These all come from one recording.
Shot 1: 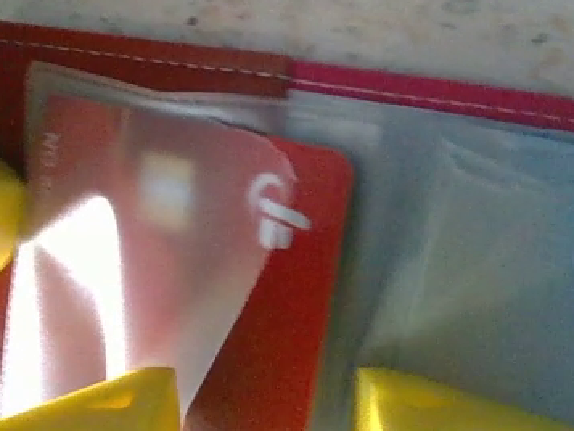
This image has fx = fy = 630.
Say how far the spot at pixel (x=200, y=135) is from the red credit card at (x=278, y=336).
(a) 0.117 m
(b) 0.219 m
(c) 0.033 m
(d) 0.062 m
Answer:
(c)
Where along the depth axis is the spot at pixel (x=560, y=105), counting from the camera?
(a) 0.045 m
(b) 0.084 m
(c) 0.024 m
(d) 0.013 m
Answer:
(b)
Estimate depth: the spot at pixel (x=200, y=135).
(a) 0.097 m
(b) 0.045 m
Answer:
(a)
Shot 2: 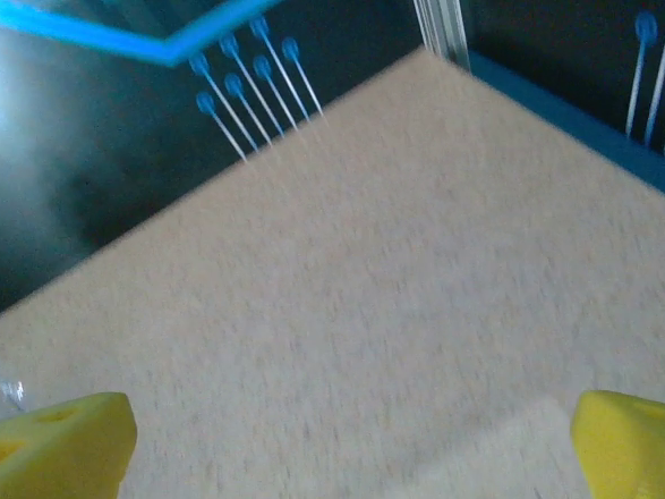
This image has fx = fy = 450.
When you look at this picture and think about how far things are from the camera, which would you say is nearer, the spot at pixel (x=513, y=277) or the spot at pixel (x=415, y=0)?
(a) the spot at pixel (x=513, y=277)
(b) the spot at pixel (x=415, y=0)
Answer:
(a)
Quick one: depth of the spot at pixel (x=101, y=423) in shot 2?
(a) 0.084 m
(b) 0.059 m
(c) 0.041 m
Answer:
(a)
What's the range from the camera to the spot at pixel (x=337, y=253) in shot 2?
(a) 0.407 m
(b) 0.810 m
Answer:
(a)
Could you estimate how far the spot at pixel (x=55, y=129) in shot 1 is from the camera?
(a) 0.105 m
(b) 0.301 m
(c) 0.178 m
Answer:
(a)
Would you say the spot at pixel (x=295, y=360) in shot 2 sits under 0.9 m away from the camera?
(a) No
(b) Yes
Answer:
(b)
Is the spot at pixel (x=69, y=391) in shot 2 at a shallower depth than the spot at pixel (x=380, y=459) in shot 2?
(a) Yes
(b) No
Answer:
(b)
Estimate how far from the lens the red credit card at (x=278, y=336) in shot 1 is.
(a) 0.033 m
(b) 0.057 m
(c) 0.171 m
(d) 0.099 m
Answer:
(d)
